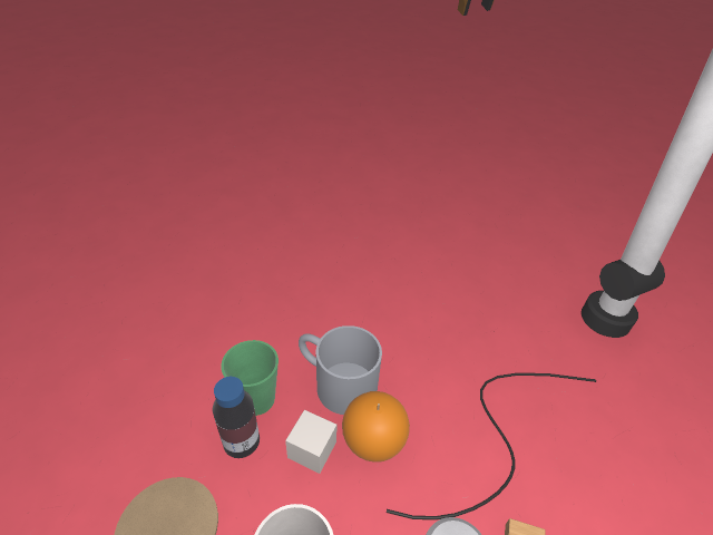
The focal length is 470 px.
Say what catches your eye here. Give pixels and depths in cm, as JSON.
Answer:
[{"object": "cube", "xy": [311, 441], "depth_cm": 52.8}, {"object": "cup", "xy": [254, 369], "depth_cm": 60.7}, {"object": "bottle", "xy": [235, 418], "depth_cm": 50.0}]

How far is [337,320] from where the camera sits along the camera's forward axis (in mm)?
716

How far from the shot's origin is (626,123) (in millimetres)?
1272

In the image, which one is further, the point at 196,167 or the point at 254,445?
the point at 196,167

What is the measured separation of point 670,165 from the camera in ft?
1.842

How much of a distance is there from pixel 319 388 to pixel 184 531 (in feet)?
0.684

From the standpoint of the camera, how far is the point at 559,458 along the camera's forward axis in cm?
57.1

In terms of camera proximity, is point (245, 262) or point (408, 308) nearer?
point (408, 308)

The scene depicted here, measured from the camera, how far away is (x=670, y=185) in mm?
569

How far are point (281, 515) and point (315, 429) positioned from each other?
0.107m

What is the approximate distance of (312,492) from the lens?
52.9 cm

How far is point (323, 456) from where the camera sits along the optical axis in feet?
1.752

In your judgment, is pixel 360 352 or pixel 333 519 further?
pixel 360 352

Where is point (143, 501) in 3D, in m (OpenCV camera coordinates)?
(-0.230, 0.252, 0.511)

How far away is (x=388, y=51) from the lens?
5.261 ft

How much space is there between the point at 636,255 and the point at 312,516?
52.1 cm

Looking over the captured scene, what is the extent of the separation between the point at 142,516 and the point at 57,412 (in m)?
0.187

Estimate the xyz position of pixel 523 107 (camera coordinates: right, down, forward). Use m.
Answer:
(0.464, -0.445, 1.317)
